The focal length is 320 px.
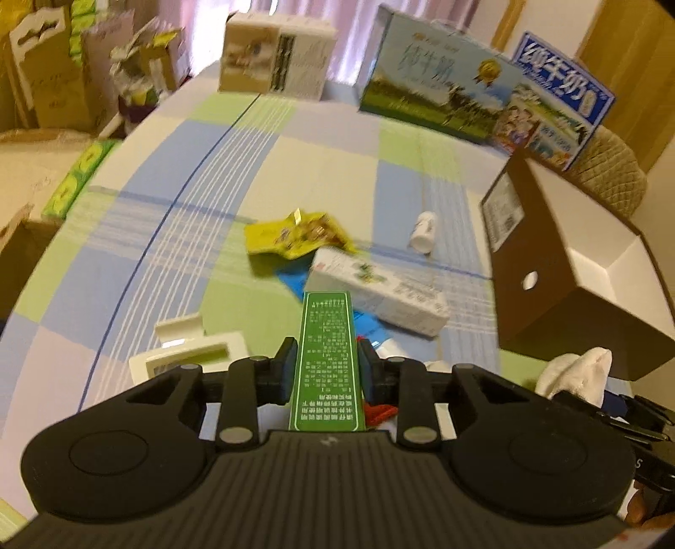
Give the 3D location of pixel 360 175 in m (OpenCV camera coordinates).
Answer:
(0.042, -0.123, 0.403)

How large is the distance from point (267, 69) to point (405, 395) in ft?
1.734

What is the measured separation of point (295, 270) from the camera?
0.947ft

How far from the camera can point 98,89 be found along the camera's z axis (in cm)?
71.1

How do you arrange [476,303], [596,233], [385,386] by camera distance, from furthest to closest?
[596,233]
[476,303]
[385,386]

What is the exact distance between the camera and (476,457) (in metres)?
0.049

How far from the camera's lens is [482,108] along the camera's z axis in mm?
498

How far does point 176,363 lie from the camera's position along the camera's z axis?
7.61 inches

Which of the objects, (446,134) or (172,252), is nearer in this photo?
(172,252)

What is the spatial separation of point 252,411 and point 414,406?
4.0cm

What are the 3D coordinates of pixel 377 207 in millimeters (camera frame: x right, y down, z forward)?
(58, -74, 373)

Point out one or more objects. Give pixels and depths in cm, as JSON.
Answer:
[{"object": "long white carton", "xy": [380, 291], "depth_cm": 25.4}, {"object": "beige box", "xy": [274, 56], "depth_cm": 42.3}, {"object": "yellow packet", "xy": [296, 235], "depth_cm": 29.0}, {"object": "slim green box", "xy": [327, 358], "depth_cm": 12.7}, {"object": "small white bottle", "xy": [423, 232], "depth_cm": 32.7}, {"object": "checked tablecloth", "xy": [169, 262], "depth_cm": 26.5}]

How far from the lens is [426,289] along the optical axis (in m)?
0.280

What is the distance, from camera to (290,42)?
15.92 inches

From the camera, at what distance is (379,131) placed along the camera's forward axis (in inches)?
19.29

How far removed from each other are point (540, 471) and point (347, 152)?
1.446ft

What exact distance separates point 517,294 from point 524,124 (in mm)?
461

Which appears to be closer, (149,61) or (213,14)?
(149,61)
